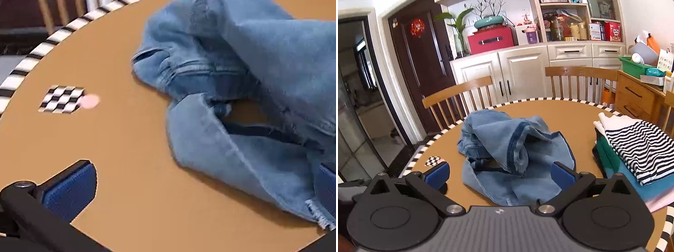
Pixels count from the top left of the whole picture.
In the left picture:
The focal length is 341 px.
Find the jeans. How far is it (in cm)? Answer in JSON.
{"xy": [276, 85], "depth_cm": 33.3}
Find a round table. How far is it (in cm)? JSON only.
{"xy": [121, 176], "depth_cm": 32.3}
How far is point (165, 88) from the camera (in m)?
0.425
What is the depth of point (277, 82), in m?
0.330
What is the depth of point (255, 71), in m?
0.349
